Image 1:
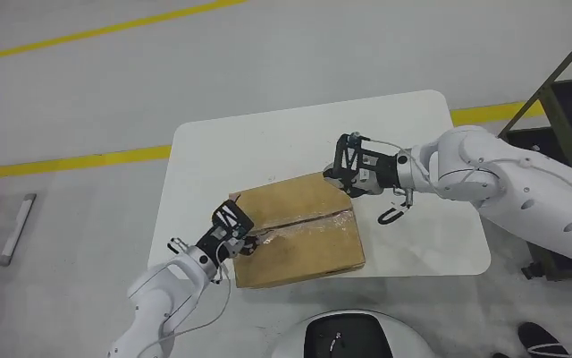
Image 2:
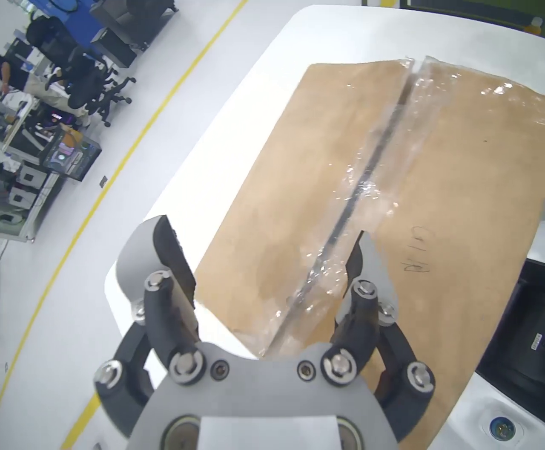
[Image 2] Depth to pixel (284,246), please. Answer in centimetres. Somewhere near 19.2 cm.
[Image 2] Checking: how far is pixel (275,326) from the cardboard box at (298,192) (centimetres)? ~12.5 cm
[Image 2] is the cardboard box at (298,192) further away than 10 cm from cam Yes.
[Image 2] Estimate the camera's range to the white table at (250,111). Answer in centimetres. Somewhere near 49.8 cm.
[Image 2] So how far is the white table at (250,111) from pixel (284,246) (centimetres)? It's about 43.4 cm.
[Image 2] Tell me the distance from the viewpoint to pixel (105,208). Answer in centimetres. The depth is 189.2 cm.
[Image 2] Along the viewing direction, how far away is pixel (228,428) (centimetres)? 4.6 cm, roughly.
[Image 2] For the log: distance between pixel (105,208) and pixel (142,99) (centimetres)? That's roughly 130.2 cm.
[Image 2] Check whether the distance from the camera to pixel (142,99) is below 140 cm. No.
